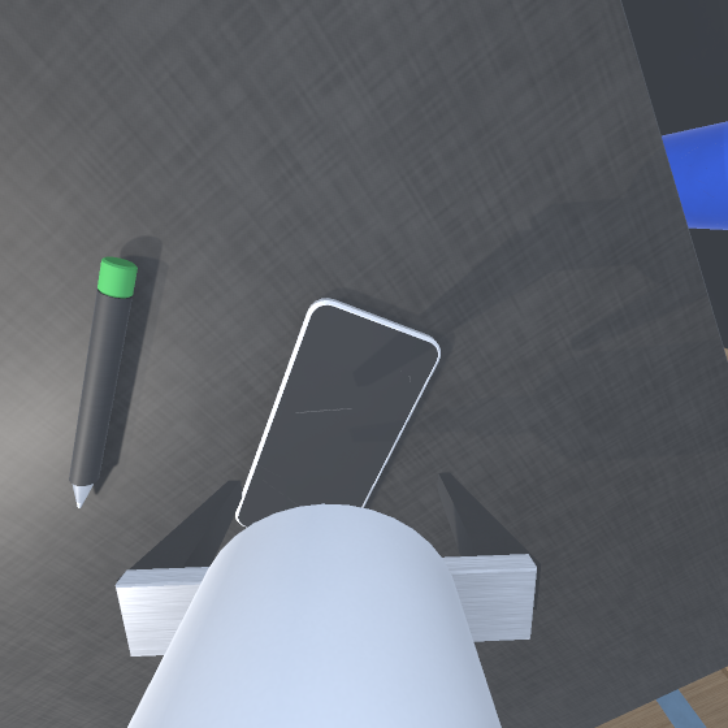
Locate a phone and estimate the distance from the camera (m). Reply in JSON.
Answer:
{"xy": [337, 411], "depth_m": 0.202}

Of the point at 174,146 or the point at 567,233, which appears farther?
the point at 567,233

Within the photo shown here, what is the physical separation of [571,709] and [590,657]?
0.090 meters

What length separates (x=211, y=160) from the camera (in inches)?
6.18

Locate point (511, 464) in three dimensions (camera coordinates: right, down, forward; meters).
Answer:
(0.098, 0.067, 0.241)

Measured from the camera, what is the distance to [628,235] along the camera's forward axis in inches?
7.42

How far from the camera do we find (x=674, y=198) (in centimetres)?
18.3

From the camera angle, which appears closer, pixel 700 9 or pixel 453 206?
pixel 453 206

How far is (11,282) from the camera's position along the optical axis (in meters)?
0.168

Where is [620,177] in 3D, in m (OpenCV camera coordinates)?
(0.125, -0.091, 0.177)

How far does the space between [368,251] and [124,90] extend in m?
0.117

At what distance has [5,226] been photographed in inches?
6.25

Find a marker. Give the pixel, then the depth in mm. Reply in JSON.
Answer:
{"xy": [102, 372], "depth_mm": 175}

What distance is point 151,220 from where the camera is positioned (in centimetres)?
16.4

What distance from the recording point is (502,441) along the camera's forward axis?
23.2 centimetres

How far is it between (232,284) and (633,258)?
210 millimetres

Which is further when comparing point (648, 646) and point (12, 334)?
point (648, 646)

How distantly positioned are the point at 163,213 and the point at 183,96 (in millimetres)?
47

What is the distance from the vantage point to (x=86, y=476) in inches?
7.76
